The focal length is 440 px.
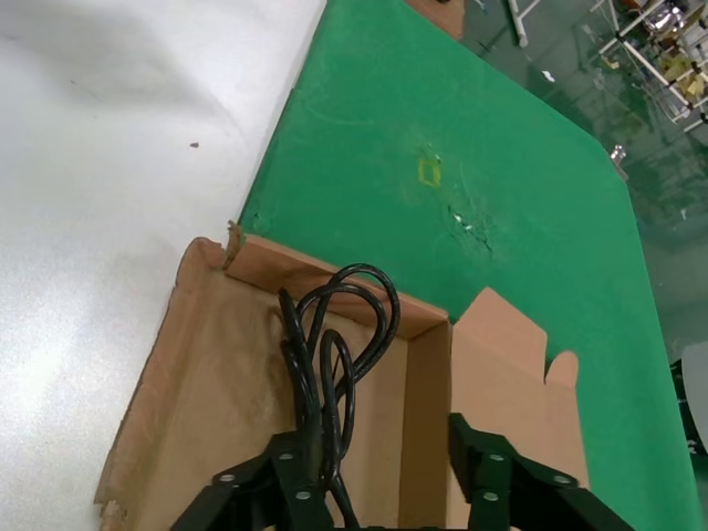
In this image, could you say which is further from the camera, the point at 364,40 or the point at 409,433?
the point at 364,40

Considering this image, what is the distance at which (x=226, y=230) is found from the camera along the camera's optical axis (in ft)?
1.144

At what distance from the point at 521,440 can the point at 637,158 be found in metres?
3.513

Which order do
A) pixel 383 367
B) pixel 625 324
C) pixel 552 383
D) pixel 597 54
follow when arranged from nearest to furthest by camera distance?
pixel 383 367 → pixel 552 383 → pixel 625 324 → pixel 597 54

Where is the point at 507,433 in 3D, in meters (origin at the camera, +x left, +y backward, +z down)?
(-0.130, -0.372, 0.142)

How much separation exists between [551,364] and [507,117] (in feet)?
1.239

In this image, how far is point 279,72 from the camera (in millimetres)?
453

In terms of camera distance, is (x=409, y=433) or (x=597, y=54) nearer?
(x=409, y=433)

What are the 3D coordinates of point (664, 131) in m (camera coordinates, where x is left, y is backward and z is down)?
(-2.633, -3.663, -1.172)

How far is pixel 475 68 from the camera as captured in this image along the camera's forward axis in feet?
2.165

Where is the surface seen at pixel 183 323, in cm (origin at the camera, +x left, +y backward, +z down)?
(10.8, -27.1, 3.5)

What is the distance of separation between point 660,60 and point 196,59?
471.1 centimetres

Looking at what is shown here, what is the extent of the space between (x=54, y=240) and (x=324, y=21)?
0.400 metres

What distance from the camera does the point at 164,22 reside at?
403 mm

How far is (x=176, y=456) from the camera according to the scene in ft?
0.859

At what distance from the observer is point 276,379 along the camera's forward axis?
1.027ft

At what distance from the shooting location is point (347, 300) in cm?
34.1

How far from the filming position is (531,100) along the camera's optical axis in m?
0.713

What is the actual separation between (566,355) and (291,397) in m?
0.315

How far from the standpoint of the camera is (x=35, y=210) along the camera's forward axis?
286 millimetres

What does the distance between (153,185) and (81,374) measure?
14.8 cm

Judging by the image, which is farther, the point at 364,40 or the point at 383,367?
the point at 364,40

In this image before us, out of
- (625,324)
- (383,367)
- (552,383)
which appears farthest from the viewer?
(625,324)
